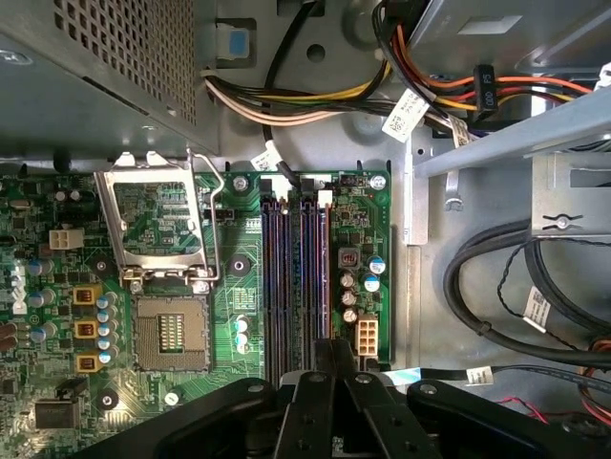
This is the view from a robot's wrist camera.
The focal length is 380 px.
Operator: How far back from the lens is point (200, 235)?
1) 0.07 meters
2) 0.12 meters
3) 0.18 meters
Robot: 3)
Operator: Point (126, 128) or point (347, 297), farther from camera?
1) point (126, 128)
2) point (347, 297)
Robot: 2)
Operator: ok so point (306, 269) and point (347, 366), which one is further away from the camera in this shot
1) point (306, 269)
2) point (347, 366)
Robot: 1)
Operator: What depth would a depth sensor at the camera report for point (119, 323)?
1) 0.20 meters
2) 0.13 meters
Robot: 1)
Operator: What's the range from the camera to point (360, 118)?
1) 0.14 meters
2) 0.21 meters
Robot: 2)
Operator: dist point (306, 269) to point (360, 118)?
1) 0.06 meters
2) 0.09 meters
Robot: 2)
